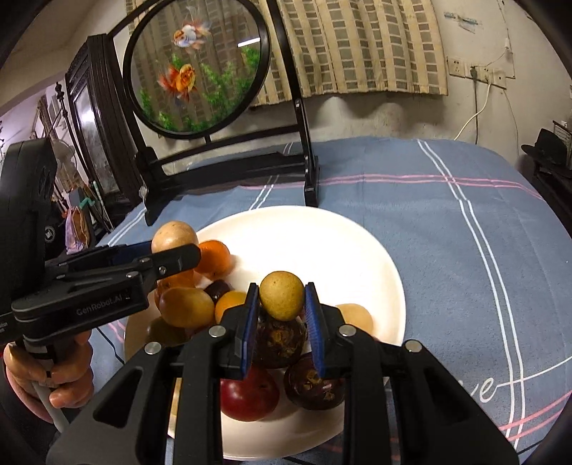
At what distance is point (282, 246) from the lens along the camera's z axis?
239 millimetres

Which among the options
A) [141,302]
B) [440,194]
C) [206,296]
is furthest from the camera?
[440,194]

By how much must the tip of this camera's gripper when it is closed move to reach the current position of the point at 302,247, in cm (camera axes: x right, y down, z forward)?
(1.9, -2.2, 10.0)

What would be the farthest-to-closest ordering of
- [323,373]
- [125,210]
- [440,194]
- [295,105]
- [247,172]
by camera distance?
[125,210]
[247,172]
[295,105]
[440,194]
[323,373]

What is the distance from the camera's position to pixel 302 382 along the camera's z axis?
11.0 cm

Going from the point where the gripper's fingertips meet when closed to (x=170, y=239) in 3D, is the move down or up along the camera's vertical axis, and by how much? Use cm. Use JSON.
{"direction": "up", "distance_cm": 3.1}

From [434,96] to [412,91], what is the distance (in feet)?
0.64

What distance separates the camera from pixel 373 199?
0.901 feet

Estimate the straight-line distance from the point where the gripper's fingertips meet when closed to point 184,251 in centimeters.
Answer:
7.5

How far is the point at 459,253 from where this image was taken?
0.556 ft

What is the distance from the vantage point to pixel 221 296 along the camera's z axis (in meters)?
0.17

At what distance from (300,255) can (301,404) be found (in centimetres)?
14.5

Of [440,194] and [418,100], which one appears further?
[418,100]

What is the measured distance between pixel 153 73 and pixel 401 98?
0.88m

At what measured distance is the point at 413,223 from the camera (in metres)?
0.22

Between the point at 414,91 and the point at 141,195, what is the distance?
1.50 meters

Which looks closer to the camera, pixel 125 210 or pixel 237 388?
pixel 237 388

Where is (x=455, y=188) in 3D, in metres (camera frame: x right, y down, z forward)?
(0.244, -0.064, 0.236)

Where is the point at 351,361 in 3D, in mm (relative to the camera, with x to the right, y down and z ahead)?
(23, 44, 63)

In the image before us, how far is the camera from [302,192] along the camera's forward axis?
34.7 cm

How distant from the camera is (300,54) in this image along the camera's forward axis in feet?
2.04

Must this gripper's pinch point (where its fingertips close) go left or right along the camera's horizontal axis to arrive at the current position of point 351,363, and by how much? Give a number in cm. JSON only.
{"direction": "right", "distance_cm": 2.2}

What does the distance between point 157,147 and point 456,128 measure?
167.2 cm

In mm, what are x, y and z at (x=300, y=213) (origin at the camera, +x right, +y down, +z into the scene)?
(20, -22, 244)

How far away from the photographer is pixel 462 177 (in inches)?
9.78

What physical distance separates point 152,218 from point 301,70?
0.72m

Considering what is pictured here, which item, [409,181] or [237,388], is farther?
[409,181]
